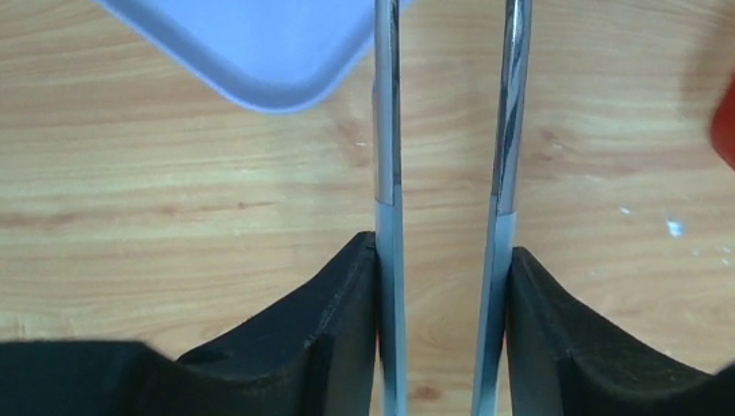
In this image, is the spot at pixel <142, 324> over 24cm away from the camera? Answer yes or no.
yes
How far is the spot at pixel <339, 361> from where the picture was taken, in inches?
3.6in
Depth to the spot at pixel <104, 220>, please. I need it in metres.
0.317m
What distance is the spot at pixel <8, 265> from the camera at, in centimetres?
33.8cm
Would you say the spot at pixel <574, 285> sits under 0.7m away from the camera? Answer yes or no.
yes
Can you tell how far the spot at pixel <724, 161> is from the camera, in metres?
0.260m
